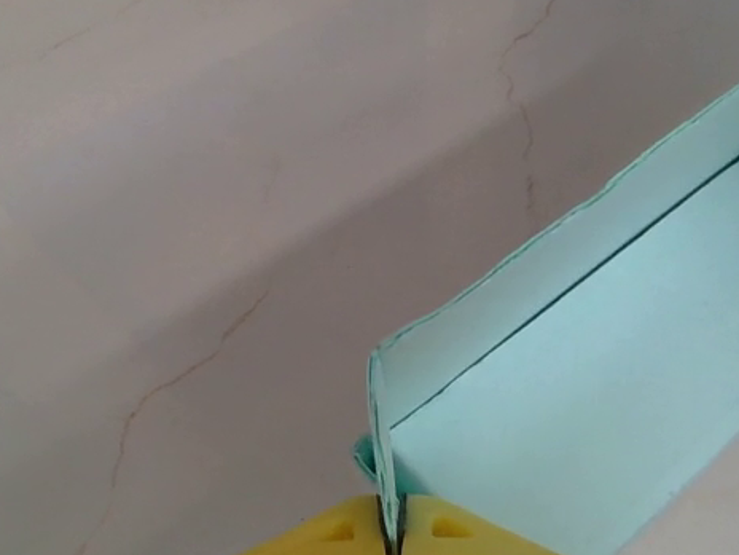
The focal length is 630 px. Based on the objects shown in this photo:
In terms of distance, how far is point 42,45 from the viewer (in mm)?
352

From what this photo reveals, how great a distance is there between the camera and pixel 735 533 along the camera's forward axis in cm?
19.3

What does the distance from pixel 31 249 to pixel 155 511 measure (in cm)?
13.6

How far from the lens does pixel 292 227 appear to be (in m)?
0.273

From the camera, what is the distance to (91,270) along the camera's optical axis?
0.271 metres

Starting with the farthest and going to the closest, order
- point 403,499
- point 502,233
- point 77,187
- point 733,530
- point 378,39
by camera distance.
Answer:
point 378,39, point 77,187, point 502,233, point 733,530, point 403,499

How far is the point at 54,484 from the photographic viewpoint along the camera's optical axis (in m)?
0.224

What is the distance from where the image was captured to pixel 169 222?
0.281 metres

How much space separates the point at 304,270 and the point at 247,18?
16.9 centimetres

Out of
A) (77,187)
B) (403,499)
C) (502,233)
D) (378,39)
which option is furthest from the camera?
(378,39)

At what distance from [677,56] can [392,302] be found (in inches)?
7.65

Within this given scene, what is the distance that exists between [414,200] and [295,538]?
21.1 centimetres

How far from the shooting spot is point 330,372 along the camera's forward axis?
0.237 m

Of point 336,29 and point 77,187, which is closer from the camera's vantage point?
point 77,187

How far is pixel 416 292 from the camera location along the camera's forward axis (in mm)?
251

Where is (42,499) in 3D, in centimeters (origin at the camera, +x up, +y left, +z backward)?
(-7.9, 11.6, -22.1)

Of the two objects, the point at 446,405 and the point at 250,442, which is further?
the point at 250,442

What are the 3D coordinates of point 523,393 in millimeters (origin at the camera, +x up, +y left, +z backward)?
(-18, -24, -96)

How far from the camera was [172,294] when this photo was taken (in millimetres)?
261

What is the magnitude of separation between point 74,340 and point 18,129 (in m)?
0.132

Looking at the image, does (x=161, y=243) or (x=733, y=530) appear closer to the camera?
(x=733, y=530)

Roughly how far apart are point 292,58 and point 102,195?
0.387 ft

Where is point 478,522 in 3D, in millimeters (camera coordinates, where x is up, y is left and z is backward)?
(-32, -14, -80)
